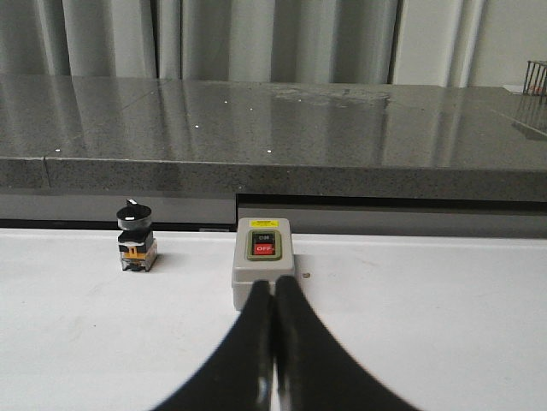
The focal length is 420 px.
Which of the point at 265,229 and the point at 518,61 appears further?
the point at 518,61

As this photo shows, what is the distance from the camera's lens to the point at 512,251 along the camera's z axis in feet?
1.684

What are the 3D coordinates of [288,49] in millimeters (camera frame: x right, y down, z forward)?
(47, -387, 1119)

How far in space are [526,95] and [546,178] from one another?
0.581 meters

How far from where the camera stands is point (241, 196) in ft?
1.735

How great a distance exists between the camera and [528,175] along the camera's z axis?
49.3 centimetres

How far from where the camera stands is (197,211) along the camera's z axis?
21.06 inches

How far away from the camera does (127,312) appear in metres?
0.394

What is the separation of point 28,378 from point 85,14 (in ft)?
3.139

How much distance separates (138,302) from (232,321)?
3.77 inches

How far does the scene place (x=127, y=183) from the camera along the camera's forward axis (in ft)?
1.660

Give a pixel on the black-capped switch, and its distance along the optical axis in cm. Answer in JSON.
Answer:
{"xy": [138, 244], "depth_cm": 43.7}

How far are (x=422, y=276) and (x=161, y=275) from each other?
0.926ft

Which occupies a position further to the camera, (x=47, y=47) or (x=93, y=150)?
(x=47, y=47)

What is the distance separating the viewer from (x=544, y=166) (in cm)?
50.8

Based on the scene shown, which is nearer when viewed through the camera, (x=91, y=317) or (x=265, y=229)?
(x=91, y=317)

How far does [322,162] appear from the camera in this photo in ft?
1.673

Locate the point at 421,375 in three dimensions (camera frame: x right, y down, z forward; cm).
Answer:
(11.9, 14.2, 33.5)
